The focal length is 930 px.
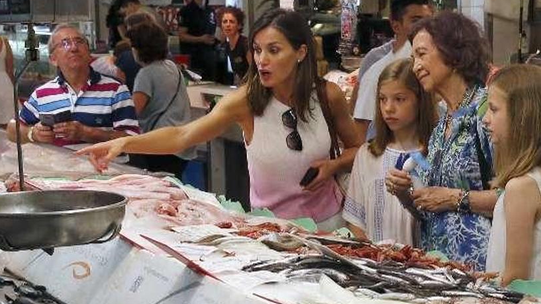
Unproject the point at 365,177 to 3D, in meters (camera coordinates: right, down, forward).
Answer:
(0.41, 0.11, 3.95)

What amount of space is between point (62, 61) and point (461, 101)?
8.45 feet

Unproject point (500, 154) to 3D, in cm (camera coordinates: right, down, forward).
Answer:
(77, 1, 311)

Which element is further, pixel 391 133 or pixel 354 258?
pixel 391 133

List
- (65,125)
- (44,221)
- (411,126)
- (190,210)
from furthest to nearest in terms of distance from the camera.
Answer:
(65,125) > (411,126) > (190,210) > (44,221)

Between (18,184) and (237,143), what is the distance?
176 inches

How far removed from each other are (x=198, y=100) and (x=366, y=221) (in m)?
4.77

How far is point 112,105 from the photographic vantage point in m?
5.22

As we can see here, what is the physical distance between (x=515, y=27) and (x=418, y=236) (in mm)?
5124

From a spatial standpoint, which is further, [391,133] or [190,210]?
[391,133]

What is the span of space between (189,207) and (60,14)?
81 cm

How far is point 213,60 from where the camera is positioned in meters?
10.9

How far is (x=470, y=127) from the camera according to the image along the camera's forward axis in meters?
3.41

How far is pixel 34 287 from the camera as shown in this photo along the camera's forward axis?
292cm

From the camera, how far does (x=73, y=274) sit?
2.91 meters

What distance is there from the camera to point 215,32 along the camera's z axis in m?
11.1

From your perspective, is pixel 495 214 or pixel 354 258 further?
pixel 495 214

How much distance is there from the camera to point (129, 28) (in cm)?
639

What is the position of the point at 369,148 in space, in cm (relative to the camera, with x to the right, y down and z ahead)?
(43, -2, 398)

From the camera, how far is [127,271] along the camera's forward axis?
2680 mm

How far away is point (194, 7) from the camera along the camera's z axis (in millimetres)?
11020

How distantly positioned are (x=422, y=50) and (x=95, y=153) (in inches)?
56.6

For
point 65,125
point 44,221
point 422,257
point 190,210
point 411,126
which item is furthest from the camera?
point 65,125
